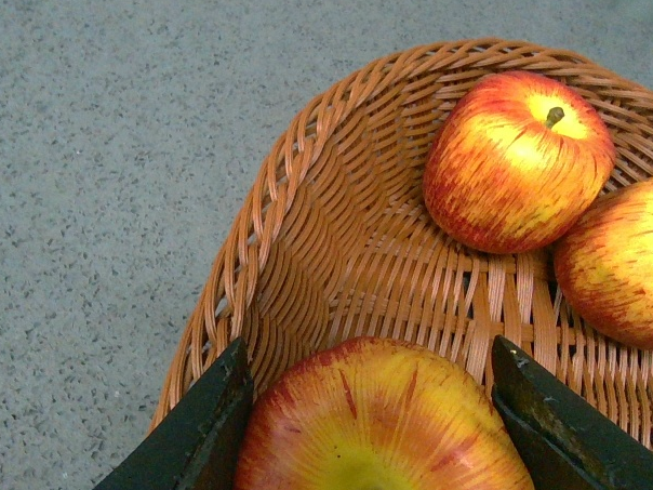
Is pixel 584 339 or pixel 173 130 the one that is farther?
pixel 173 130

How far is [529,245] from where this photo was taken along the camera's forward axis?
0.177m

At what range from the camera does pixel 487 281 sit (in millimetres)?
205

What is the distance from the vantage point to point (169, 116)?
23.7cm

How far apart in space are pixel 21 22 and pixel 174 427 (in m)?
0.290

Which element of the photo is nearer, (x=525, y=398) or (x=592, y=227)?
(x=525, y=398)

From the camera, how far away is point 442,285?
203 millimetres

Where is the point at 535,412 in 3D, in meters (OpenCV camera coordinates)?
(0.037, 0.030, 0.076)

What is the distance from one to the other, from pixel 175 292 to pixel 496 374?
144mm

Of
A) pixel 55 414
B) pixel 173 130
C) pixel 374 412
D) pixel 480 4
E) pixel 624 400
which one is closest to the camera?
pixel 374 412

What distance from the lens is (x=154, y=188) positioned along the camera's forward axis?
21.4 centimetres

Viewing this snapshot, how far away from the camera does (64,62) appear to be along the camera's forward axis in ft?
0.799

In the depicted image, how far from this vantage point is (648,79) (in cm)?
33.5

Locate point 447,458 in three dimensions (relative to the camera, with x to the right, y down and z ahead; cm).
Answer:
(2.1, 3.7, 7.5)

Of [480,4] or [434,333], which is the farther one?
[480,4]

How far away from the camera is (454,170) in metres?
0.173

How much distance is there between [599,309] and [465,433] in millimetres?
130

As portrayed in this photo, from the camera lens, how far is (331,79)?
0.270 m

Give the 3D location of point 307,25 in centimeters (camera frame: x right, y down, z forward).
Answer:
(-1.3, -14.8, 29.3)

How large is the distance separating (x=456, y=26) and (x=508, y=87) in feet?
0.601

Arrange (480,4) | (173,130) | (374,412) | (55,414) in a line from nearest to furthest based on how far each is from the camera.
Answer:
(374,412), (55,414), (173,130), (480,4)

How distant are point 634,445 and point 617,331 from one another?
0.418 ft

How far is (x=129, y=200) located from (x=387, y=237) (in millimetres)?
127
